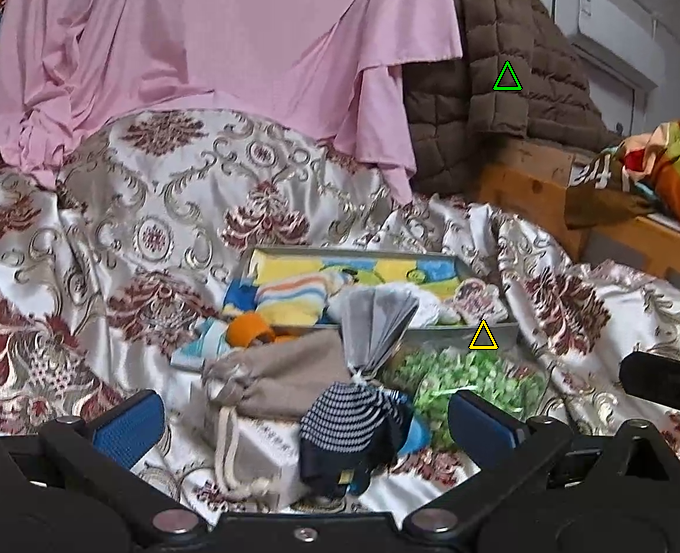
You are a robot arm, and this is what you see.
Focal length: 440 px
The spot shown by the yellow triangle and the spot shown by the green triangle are 61.0 cm apart.
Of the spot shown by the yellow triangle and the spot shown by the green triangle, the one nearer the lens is the spot shown by the yellow triangle.
